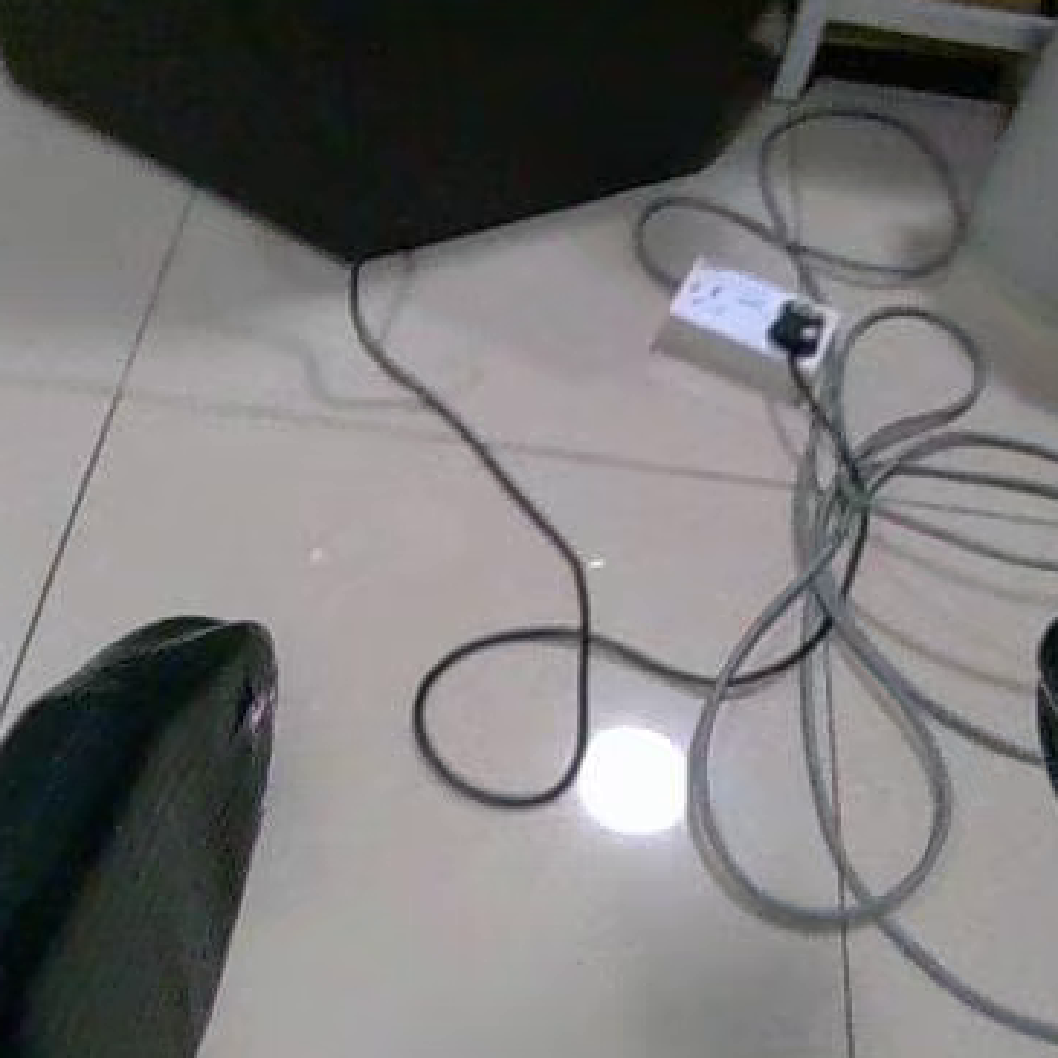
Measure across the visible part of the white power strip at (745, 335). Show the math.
Actual size ≈ 8.9 cm
Endpoints: (730, 376), (766, 281)
Apparent size = √((766 − 730)² + (376 − 281)²) = 102 px
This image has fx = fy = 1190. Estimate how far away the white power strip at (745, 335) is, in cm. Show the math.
Depth = focal length × actual size ÷ apparent size = 1190 × 8.9 ÷ 102 = 103.8 cm
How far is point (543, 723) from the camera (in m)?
0.807
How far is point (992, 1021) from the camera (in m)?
0.739
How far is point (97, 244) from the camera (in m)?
0.988
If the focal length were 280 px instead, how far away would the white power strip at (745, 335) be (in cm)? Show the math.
Depth = focal length × actual size ÷ apparent size = 280 × 8.9 ÷ 102 = 24.4 cm
